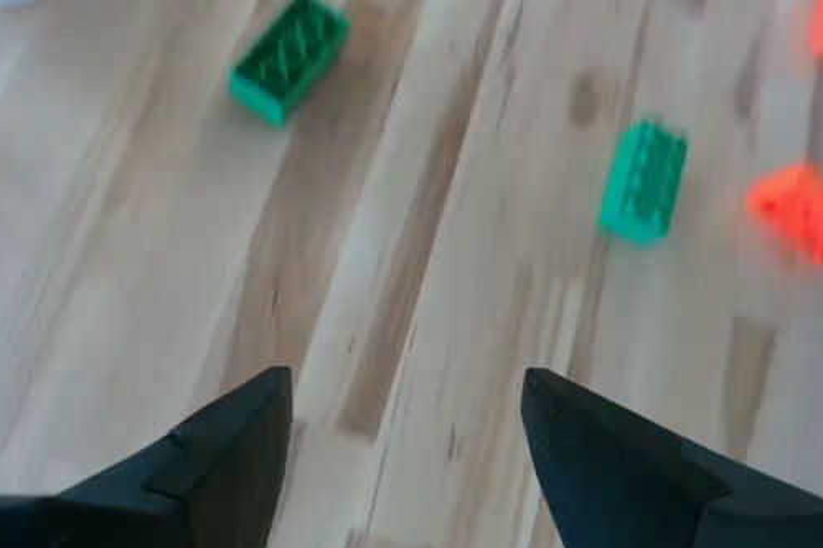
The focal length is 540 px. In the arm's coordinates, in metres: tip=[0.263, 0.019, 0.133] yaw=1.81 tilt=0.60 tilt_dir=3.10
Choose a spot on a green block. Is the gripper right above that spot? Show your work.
Green block: pixel (282, 66)
Where the gripper would land: (331, 413)
Error right in the image ~ -0.029 m
Error up in the image ~ 0.165 m
Image right, in the arm's axes = (cos(yaw), sin(yaw)) = (cos(1.81), sin(1.81)) = (-0.237, 0.972)
Image up, in the arm's axes = (-sin(yaw), cos(yaw)) = (-0.972, -0.237)
Move = error right * image right + error up * image up = -0.029 * (-0.237, 0.972) + 0.165 * (-0.972, -0.237) = (-0.154, -0.067) m
New position = tip + move = (0.263, 0.019) + (-0.154, -0.067) = (0.109, -0.048) m
Length of the move = sqrt((-0.154)**2 + (-0.067)**2) = 0.168 m
Lined up (within 0.02 m)? 0.168 >= 0.02, so no
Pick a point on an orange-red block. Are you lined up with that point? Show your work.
Orange-red block: pixel (813, 212)
Where the gripper would land: (331, 413)
Error right in the image ~ 0.273 m
Error up in the image ~ 0.111 m
Image right, in the arm's axes = (cos(yaw), sin(yaw)) = (cos(1.81), sin(1.81)) = (-0.237, 0.972)
Image up, in the arm's axes = (-sin(yaw), cos(yaw)) = (-0.972, -0.237)
Move = error right * image right + error up * image up = 0.273 * (-0.237, 0.972) + 0.111 * (-0.972, -0.237) = (-0.173, 0.239) m
New position = tip + move = (0.263, 0.019) + (-0.173, 0.239) = (0.090, 0.258) m
Length of the move = sqrt((-0.173)**2 + 0.239**2) = 0.295 m
Lined up (within 0.02 m)? 0.295 >= 0.02, so no
